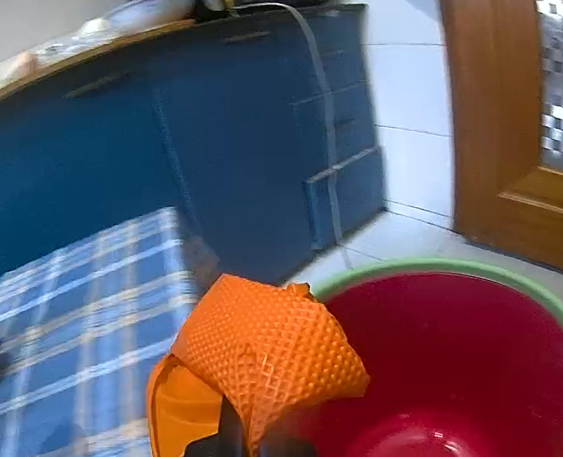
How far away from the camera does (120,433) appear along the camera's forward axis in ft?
0.658

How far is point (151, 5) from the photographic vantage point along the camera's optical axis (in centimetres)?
72.2

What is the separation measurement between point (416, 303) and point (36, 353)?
1.134 feet

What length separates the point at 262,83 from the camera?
0.973 metres

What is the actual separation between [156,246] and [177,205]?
498mm

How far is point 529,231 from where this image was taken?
1042 mm

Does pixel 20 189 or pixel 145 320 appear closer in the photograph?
pixel 145 320

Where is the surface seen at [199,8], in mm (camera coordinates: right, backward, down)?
(-190, -883, -575)

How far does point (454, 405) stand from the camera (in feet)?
1.273

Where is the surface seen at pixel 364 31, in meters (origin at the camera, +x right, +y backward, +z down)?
(0.282, -1.193, -0.671)

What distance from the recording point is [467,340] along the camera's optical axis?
1.094ft

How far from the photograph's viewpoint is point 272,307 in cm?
12.2

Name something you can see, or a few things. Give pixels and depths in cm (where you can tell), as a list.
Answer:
- red bin (459, 395): 37.6 cm
- orange mesh bag (273, 356)

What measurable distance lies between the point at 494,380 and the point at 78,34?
46.09 inches

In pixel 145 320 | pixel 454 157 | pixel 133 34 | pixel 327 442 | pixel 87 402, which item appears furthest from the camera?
pixel 454 157

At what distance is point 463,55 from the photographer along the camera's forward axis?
945 mm

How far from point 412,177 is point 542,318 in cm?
116.6

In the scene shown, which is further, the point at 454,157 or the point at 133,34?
the point at 454,157
